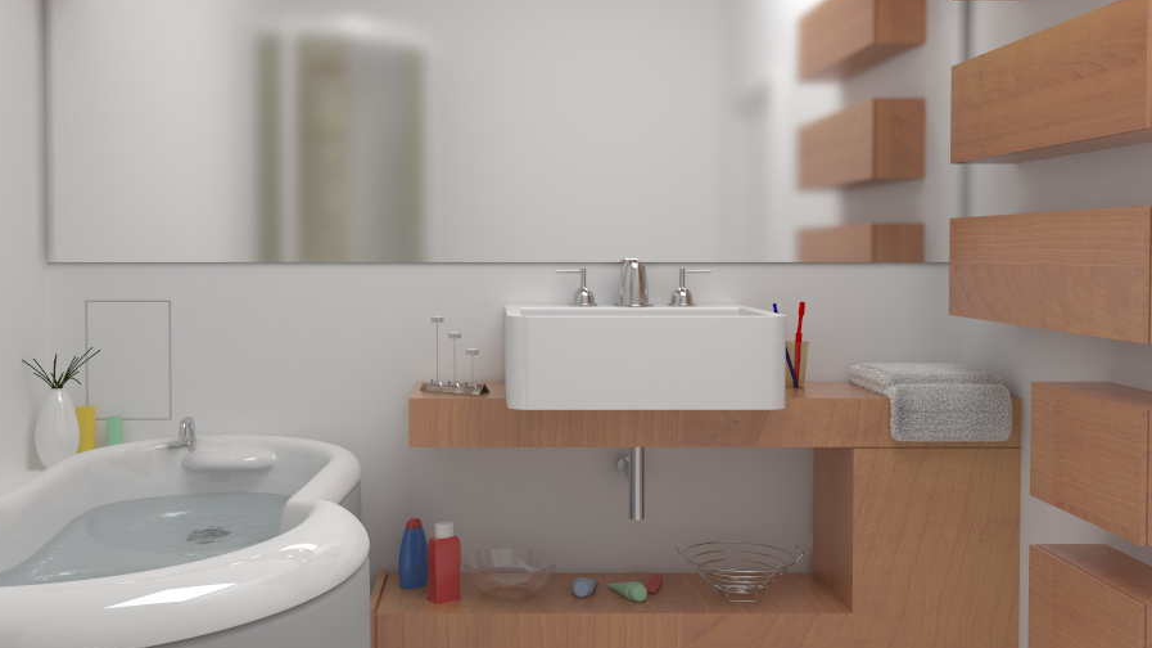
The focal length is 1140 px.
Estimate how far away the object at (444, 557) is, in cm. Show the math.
Edge pixels: (444, 522), (444, 602)
True size ≈ 20.8 cm
Apparent size = 602 − 522 = 80 px
Depth = focal length × true size ÷ apparent size = 1140 × 20.8 ÷ 80 = 296.4 cm
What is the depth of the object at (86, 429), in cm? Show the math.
Edge pixels: (84, 406), (87, 450)
True size ≈ 12.4 cm
Apparent size = √((87 − 84)² + (450 − 406)²) = 44 px
Depth = focal length × true size ÷ apparent size = 1140 × 12.4 ÷ 44 = 321.3 cm
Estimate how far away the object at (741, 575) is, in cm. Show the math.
Edge pixels: (678, 552), (802, 552)
True size ≈ 32.6 cm
Apparent size = 802 − 678 = 124 px
Depth = focal length × true size ÷ apparent size = 1140 × 32.6 ÷ 124 = 299.7 cm
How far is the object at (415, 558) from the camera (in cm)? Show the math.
Edge pixels: (412, 518), (413, 588)
True size ≈ 18.9 cm
Apparent size = √((413 − 412)² + (588 − 518)²) = 70 px
Depth = focal length × true size ÷ apparent size = 1140 × 18.9 ÷ 70 = 307.8 cm
